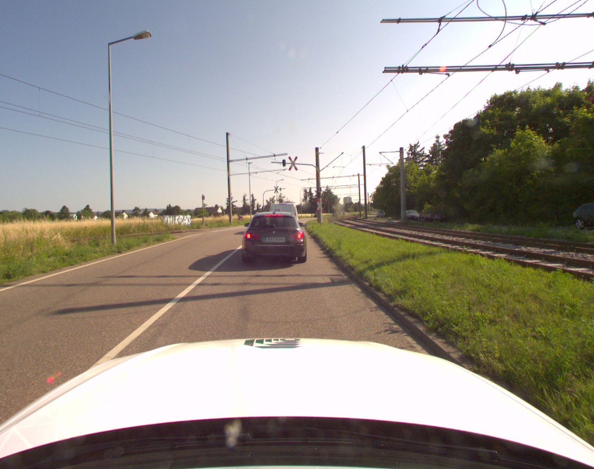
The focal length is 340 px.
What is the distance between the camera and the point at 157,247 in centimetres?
1412

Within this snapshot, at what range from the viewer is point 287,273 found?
8.38 metres

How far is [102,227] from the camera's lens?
2251 cm

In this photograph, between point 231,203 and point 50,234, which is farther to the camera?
point 231,203

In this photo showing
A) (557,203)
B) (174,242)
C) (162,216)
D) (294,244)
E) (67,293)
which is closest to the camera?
(67,293)

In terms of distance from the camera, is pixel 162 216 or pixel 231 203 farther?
pixel 231 203

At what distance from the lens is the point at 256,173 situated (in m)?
37.7

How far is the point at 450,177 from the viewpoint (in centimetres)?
3689

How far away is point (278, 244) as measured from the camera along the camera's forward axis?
30.1 feet

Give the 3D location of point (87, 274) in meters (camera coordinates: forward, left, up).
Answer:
(8.10, 5.18, -0.96)

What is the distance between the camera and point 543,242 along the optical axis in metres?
13.9

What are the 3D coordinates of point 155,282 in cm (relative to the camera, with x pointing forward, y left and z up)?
(719, 306, -100)

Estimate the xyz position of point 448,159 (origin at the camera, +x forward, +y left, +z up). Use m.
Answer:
(36.81, -15.47, 7.83)

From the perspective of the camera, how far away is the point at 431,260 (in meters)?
7.37

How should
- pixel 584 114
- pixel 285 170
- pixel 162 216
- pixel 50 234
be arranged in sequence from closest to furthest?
pixel 50 234 → pixel 584 114 → pixel 162 216 → pixel 285 170

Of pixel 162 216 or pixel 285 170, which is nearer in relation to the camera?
pixel 162 216

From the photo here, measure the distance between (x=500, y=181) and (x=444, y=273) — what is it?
26.7 metres

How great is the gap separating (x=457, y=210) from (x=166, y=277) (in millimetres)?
35216

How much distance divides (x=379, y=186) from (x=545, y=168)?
43.2 metres

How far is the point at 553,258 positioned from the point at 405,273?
523 centimetres

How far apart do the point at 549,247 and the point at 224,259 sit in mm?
10203

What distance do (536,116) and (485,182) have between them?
9.57 metres

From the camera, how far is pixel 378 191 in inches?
2658
